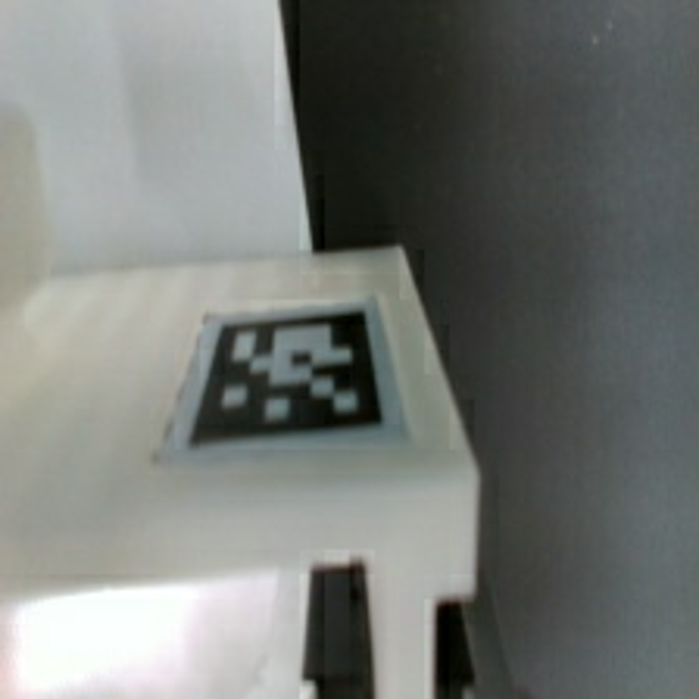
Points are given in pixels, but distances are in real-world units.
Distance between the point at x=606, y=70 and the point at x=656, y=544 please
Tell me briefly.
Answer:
Roughly 6.0 cm in a straight line.
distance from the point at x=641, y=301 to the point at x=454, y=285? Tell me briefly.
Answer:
It comes to 3.6 cm.
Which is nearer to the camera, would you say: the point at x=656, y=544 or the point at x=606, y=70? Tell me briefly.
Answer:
The point at x=606, y=70, I think.
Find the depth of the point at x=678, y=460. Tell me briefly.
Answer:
Maybe 10.3 cm.
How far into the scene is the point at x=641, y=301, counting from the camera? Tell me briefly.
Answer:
I'd say 9.5 cm.
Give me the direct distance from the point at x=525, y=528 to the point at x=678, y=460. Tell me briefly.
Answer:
I get 3.3 cm.
